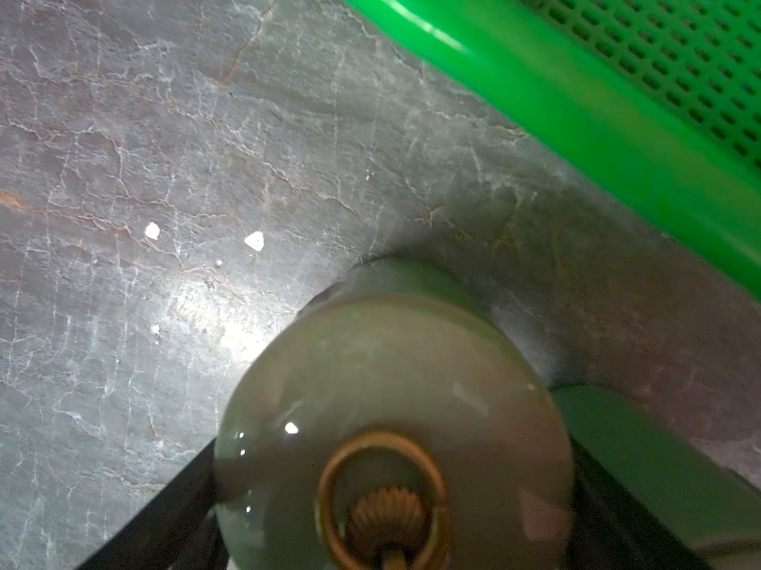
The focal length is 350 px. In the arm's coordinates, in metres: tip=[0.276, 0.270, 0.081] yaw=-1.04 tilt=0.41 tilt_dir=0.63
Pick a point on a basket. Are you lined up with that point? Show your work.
Basket: at (695, 73)
Where the gripper would land: (393, 361)
Gap right in the picture ≈ 0.128 m
Gap up in the picture ≈ 0.122 m
Picture right, in the arm's axes = (cos(yaw), sin(yaw)) = (cos(-1.04), sin(-1.04)) = (0.506, -0.862)
Picture up, in the arm's axes = (-sin(yaw), cos(yaw)) = (0.862, 0.506)
Move = gap right × picture right + gap up × picture up = 0.128 × (0.506, -0.862) + 0.122 × (0.862, 0.506) = (0.170, -0.049) m
Goal = tip + move = (0.276, 0.270) + (0.170, -0.049) = (0.446, 0.221) m
Distance to move = √(0.170² + (-0.049)²) = 0.177 m
Lined up (within 0.02 m)? 0.177 ≥ 0.02, so no
